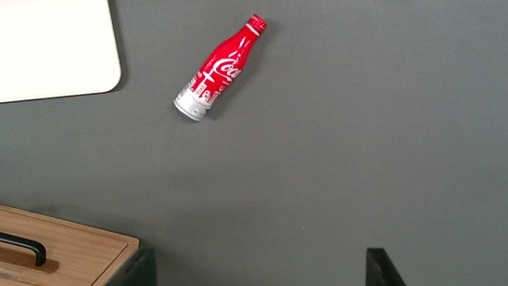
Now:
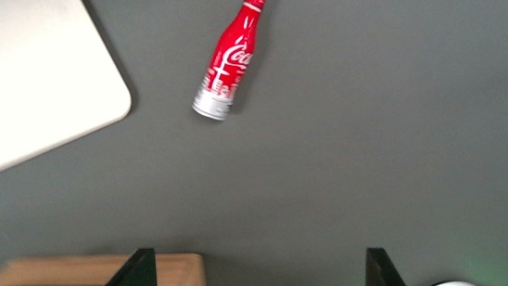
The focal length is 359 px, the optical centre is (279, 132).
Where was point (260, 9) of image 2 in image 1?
[258, 33]
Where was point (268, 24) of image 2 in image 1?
[263, 48]
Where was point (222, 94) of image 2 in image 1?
[203, 97]
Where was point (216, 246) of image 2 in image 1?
[157, 237]
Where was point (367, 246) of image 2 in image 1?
[298, 276]
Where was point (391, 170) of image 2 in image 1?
[338, 211]
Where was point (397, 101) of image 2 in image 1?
[359, 150]
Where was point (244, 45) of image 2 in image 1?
[235, 60]
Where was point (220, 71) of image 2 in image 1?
[207, 76]
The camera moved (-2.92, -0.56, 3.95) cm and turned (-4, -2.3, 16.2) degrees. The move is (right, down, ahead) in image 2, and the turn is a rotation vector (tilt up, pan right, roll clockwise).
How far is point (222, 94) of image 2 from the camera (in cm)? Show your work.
Same point in image 1: (203, 97)
Lens distortion: small
Corrected for the turn = (203, 97) rotated by (4, 2.3, -16.2) degrees = (207, 93)
Shift in x = 207 - 222 = -15 px
Pixels from centre = 207 - 279 = -72 px
Depth = (focal length * move right - pixels from centre * move ahead) / shift = (359 * (-2.92) - (-72) * 3.95) / (-15) = (-1048.28 - (-284.4)) / (-15) = -763.88 / (-15) = 50.9 cm
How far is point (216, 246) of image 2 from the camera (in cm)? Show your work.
Same point in image 1: (157, 237)
Lens distortion: small
Corrected for the turn = (157, 237) rotated by (4, 2.3, -16.2) degrees = (204, 236)
Shift in x = 204 - 216 = -12 px
Pixels from centre = 204 - 279 = -75 px
Depth = (focal length * move right - pixels from centre * move ahead) / shift = (359 * (-2.92) - (-75) * 3.95) / (-12) = (-1048.28 - (-296.25)) / (-12) = -752.03 / (-12) = 62.7 cm
